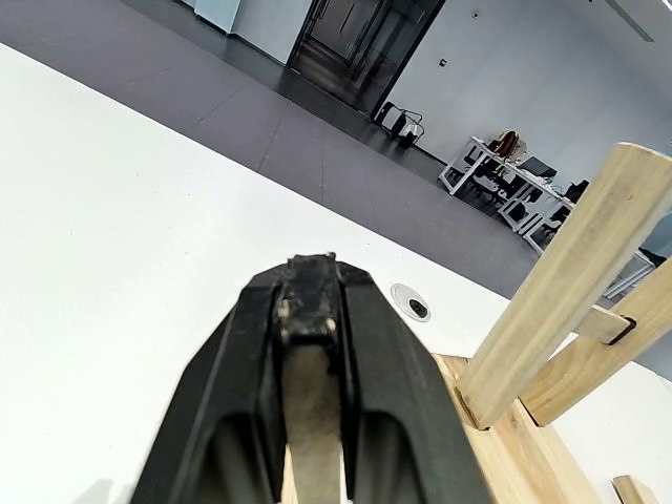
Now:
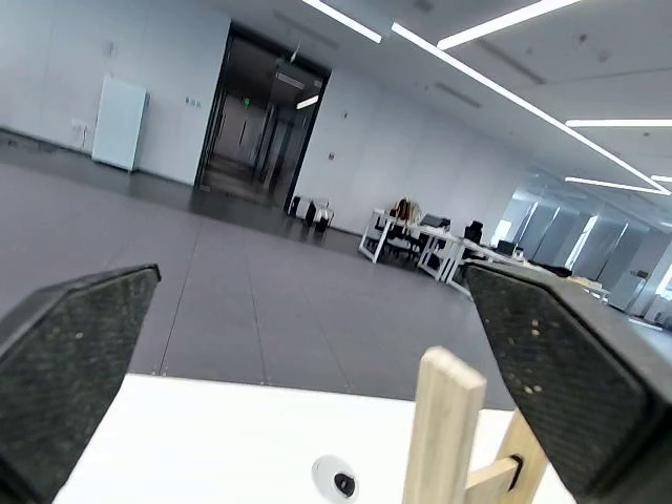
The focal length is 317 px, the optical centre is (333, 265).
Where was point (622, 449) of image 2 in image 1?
on the gripper
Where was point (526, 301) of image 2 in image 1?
on the gripper
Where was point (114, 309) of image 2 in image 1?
on the gripper
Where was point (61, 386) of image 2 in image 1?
on the gripper
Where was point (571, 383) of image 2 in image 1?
on the gripper
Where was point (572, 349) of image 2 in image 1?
on the gripper
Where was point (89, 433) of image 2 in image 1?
on the gripper
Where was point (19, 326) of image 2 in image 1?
on the gripper
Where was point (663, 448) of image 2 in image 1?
on the gripper
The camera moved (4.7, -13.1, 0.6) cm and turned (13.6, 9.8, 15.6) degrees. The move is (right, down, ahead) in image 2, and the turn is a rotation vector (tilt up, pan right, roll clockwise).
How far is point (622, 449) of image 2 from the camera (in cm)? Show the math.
In image 1: it moves with the camera, so can't triangulate
Depth by eye ≈ 4.7 cm
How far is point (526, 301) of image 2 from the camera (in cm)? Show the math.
In image 1: it moves with the camera, so can't triangulate
Depth by eye ≈ 7.0 cm
